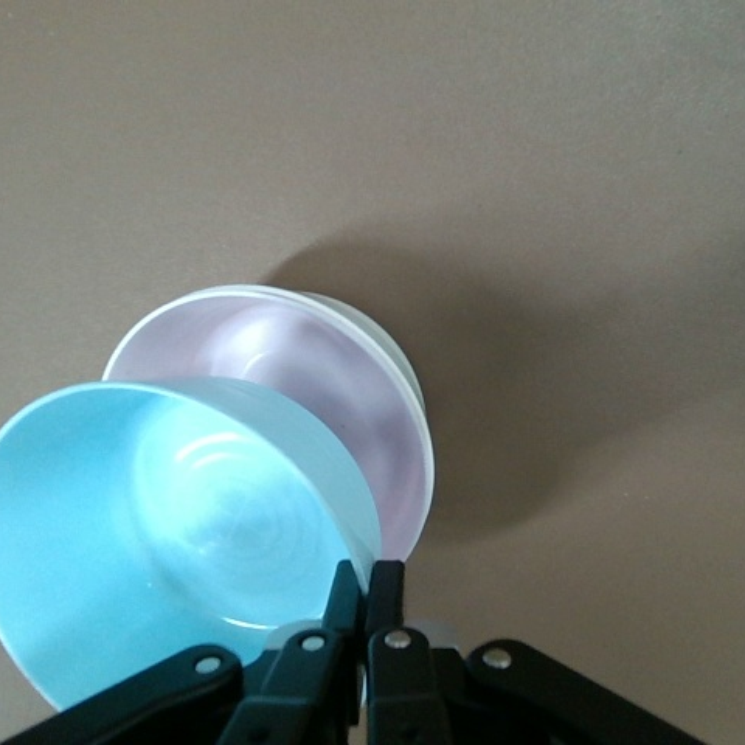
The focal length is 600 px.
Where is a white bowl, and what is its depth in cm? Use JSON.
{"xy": [407, 376], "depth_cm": 22.2}
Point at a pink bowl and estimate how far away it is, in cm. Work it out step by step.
Location: (314, 373)
Edge pixels: (168, 304), (433, 474)
Span in the image = √((433 − 168)² + (474 − 304)²) = 315 px
Physical span ≈ 11.4 cm
Depth = focal length × physical span ÷ span in the image = 600 × 11.4 ÷ 315 = 21.7 cm
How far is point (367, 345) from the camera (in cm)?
21.2
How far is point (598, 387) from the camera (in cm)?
22.0
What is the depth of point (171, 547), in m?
0.193
